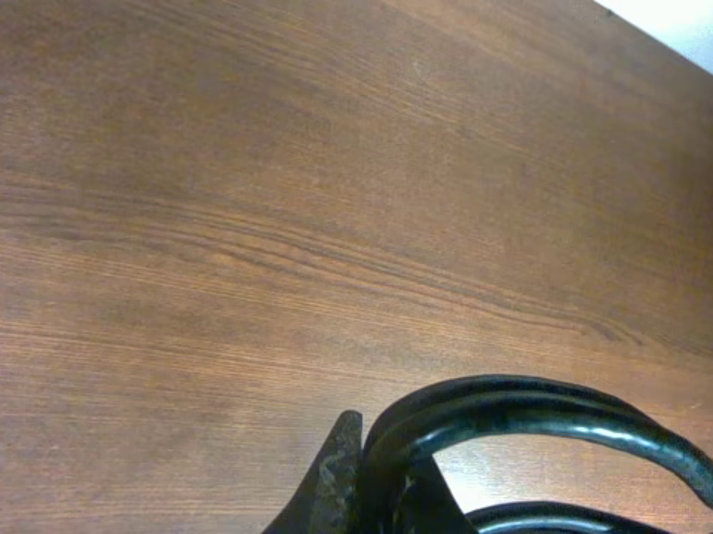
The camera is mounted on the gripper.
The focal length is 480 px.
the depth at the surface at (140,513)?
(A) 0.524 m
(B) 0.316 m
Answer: B
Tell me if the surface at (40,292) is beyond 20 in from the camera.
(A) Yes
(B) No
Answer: B
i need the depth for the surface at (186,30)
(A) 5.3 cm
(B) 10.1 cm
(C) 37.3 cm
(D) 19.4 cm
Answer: C
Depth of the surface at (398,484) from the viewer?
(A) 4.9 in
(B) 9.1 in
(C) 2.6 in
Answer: C
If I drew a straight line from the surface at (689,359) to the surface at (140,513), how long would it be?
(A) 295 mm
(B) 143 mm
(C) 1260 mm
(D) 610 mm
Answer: D
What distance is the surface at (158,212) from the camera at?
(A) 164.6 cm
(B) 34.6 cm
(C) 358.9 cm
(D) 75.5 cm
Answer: B
